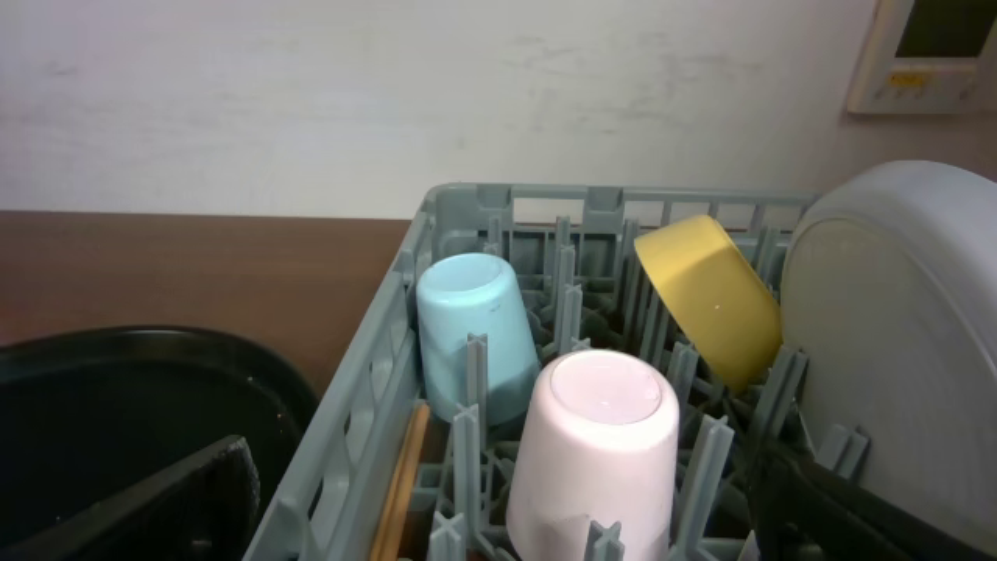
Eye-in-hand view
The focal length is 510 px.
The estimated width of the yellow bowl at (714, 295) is 5.0 centimetres.
